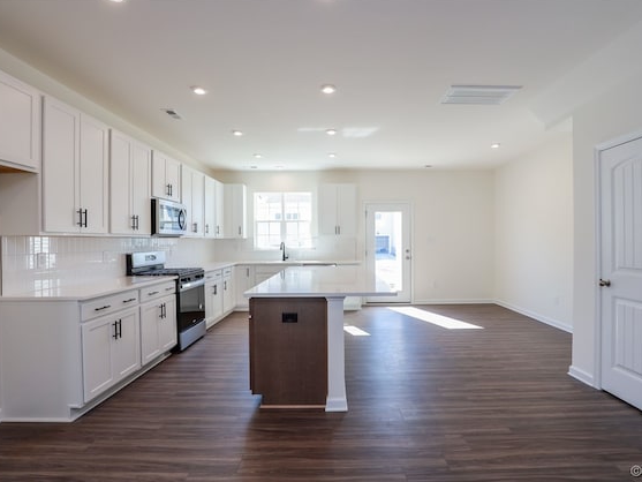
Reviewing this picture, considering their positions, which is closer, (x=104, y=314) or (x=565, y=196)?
(x=104, y=314)

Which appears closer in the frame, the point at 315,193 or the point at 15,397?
the point at 15,397

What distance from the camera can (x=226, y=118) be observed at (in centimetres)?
368

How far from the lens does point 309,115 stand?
3579mm

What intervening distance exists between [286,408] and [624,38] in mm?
3535

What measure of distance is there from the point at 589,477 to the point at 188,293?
12.8 ft

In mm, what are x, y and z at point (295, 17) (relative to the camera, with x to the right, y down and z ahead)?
(-152, -1368, 2026)

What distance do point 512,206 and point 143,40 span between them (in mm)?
5884

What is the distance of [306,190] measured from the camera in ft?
21.5

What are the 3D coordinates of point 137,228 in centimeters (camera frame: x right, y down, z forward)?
(-193, -13, 357)

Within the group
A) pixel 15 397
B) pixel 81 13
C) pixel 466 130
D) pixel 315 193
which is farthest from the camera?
pixel 315 193

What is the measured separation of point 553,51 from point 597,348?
7.98 feet

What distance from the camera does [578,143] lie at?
9.80ft

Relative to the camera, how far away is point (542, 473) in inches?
70.2

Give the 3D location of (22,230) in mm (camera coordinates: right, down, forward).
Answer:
(-2138, -79, 2462)

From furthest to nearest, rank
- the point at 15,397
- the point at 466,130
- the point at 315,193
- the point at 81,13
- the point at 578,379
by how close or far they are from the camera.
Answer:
the point at 315,193
the point at 466,130
the point at 578,379
the point at 15,397
the point at 81,13

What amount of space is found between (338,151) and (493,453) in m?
4.15

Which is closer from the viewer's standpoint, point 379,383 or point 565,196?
point 379,383

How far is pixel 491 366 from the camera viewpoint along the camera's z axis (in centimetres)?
328

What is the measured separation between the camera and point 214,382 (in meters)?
3.06

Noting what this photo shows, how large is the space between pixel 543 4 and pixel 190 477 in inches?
131

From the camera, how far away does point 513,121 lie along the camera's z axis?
376cm

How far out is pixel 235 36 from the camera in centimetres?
222
